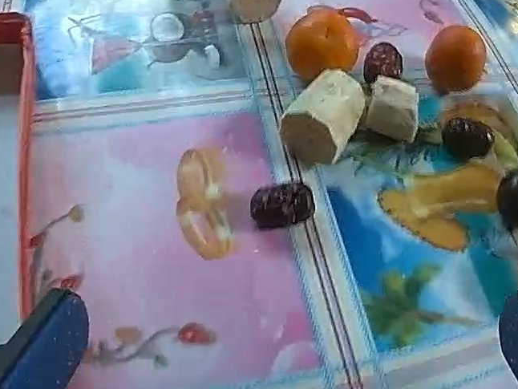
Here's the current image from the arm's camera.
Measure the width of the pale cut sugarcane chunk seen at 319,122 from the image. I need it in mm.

28 millimeters

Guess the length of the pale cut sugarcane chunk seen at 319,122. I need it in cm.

4.2 centimeters

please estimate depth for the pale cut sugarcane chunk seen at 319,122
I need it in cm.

19.8 centimeters

